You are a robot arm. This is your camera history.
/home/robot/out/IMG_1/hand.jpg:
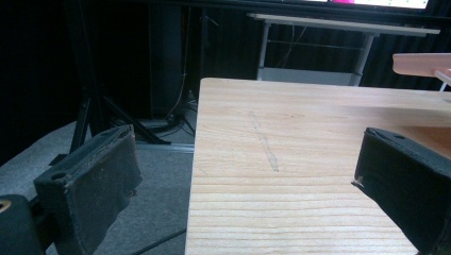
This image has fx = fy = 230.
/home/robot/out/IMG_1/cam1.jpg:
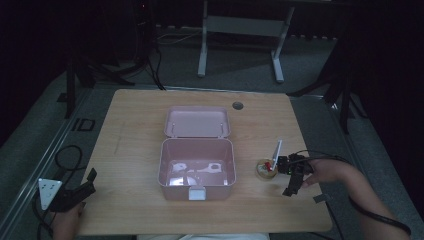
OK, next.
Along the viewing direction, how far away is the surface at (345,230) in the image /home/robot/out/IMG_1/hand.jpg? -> 17.0cm
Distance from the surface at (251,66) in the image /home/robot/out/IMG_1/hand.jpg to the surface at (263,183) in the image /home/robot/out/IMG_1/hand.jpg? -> 114.6cm
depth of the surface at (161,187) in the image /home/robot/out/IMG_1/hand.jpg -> 94.2cm
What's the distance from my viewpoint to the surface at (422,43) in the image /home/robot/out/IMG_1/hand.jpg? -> 124.0cm
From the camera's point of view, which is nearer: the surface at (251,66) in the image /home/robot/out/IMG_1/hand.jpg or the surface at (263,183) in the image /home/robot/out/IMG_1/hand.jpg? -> the surface at (263,183) in the image /home/robot/out/IMG_1/hand.jpg
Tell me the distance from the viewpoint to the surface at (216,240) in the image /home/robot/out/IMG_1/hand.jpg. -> 15.6cm
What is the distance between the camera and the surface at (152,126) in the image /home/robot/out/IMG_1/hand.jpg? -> 137.0cm
